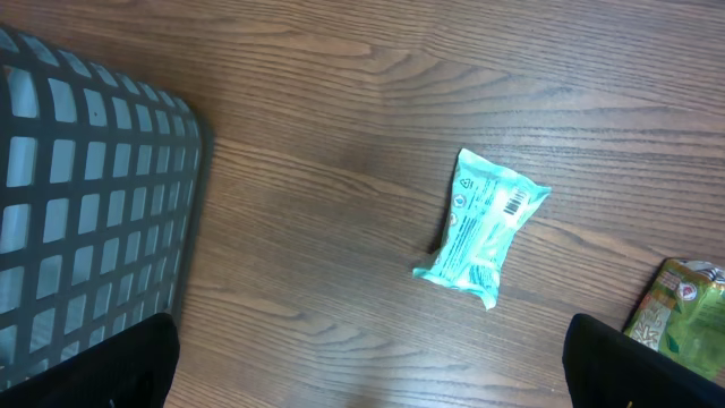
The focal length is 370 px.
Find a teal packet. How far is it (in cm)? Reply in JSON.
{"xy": [496, 197], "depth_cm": 32.6}
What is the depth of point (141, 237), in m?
0.29
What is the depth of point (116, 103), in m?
0.24
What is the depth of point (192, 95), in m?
0.40
